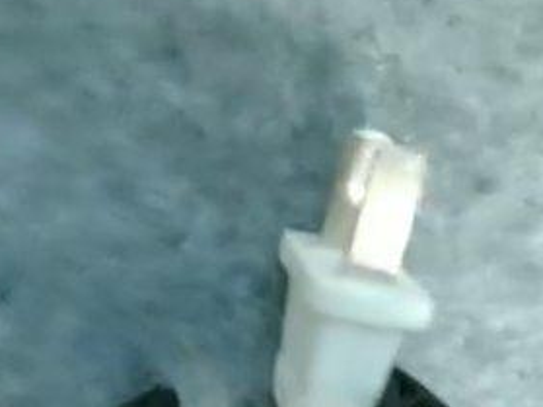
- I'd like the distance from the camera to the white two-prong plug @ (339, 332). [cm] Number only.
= 10.2
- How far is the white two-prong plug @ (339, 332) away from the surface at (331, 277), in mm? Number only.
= 6
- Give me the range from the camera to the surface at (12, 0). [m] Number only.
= 0.110
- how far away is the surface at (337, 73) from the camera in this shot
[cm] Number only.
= 11.3
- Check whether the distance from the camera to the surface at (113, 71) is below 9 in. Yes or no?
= yes
